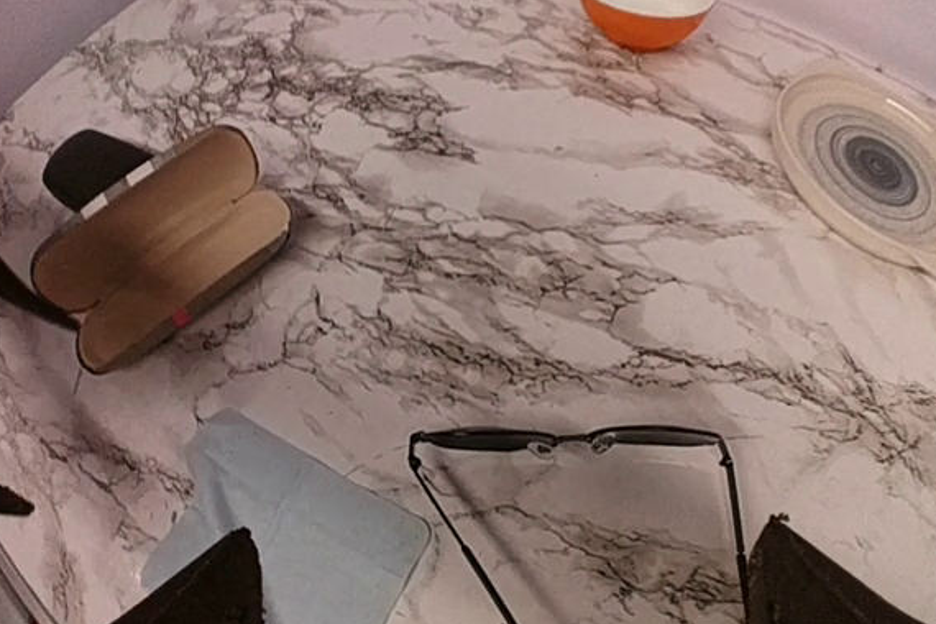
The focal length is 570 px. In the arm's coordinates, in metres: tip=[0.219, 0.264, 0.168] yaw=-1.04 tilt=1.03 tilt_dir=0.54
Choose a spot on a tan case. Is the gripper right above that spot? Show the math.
Tan case: pixel (169, 247)
Going straight down, the gripper lands at: (511, 596)
Offset right in the image ≈ -0.208 m
Offset up in the image ≈ 0.185 m
Image right, in the arm's axes = (cos(yaw), sin(yaw)) = (cos(-1.04), sin(-1.04)) = (0.506, -0.862)
Image up, in the arm's axes = (-sin(yaw), cos(yaw)) = (0.862, 0.506)
Move = offset right * image right + offset up * image up = -0.208 * (0.506, -0.862) + 0.185 * (0.862, 0.506) = (0.054, 0.273) m
Goal = tip + move = (0.219, 0.264) + (0.054, 0.273) = (0.273, 0.537) m
Length of the move = sqrt(0.054^2 + 0.273^2) = 0.278 m
Lined up (within 0.02 m)? 0.278 >= 0.02, so no
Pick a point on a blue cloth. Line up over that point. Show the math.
Blue cloth: pixel (340, 550)
Going straight down, the gripper lands at: (511, 596)
Offset right in the image ≈ -0.079 m
Offset up in the image ≈ 0.019 m
Image right, in the arm's axes = (cos(yaw), sin(yaw)) = (cos(-1.04), sin(-1.04)) = (0.506, -0.862)
Image up, in the arm's axes = (-sin(yaw), cos(yaw)) = (0.862, 0.506)
Move = offset right * image right + offset up * image up = -0.079 * (0.506, -0.862) + 0.019 * (0.862, 0.506) = (-0.024, 0.078) m
Goal = tip + move = (0.219, 0.264) + (-0.024, 0.078) = (0.195, 0.342) m
Length of the move = sqrt((-0.024)^2 + 0.078^2) = 0.082 m
Lined up before the move (within 0.02 m)? 0.082 >= 0.02, so no
